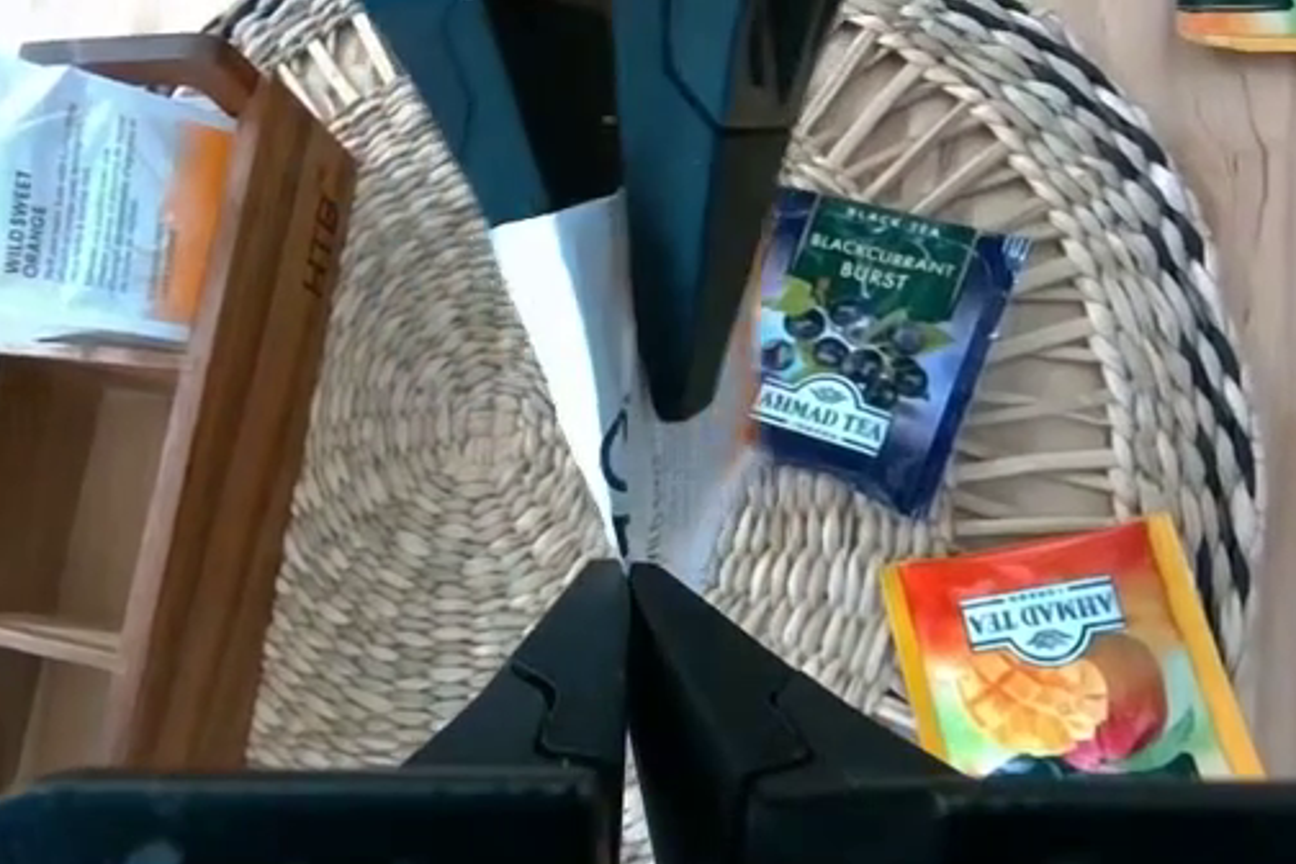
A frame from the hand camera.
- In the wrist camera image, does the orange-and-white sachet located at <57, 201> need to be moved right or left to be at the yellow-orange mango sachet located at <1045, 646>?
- Right.
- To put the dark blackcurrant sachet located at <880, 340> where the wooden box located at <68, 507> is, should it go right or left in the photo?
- Left.
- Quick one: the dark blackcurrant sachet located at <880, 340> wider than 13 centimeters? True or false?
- False.
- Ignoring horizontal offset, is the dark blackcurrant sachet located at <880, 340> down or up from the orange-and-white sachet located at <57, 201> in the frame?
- Down.
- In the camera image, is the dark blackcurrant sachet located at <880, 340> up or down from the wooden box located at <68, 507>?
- Up.
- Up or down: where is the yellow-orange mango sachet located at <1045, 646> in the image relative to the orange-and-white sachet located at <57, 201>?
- Down.
